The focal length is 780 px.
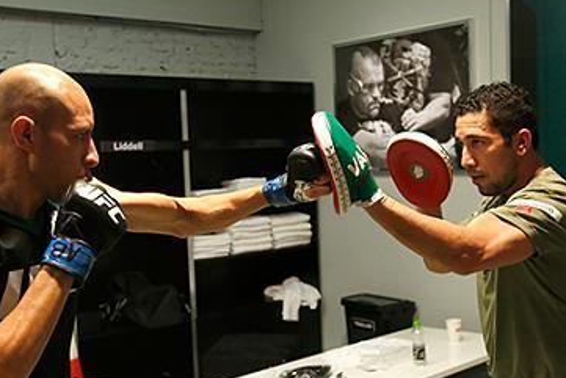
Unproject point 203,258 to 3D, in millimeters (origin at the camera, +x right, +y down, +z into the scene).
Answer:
(-485, 422, 4733)

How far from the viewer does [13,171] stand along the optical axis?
1640 mm

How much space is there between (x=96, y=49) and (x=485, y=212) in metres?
3.63

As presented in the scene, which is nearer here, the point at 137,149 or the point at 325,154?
the point at 325,154

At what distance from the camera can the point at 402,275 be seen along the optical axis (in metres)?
4.82

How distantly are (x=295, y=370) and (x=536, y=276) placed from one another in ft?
5.93

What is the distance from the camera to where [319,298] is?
17.0 ft

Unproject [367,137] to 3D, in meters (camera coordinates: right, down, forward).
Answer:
(0.54, -0.33, 4.95)

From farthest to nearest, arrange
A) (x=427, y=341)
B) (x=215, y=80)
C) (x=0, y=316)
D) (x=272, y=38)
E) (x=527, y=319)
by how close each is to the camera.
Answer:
(x=272, y=38)
(x=215, y=80)
(x=427, y=341)
(x=527, y=319)
(x=0, y=316)

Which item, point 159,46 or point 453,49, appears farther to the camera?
point 159,46

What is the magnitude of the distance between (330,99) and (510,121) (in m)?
3.25

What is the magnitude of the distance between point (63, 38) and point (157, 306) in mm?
1790

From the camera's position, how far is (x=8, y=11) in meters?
4.71

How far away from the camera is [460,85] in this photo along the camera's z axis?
14.4 ft

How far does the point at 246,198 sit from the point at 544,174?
2.65ft

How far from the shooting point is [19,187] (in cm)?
166

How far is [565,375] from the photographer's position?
187 cm

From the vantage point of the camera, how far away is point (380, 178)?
4.91 meters

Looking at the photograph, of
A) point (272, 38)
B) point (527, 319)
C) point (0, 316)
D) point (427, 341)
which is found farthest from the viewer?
point (272, 38)

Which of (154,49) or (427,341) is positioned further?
(154,49)

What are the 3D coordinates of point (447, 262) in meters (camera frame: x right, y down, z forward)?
(0.37, 0.17, 1.72)

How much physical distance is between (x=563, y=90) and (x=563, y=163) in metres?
0.37

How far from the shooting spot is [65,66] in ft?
16.2
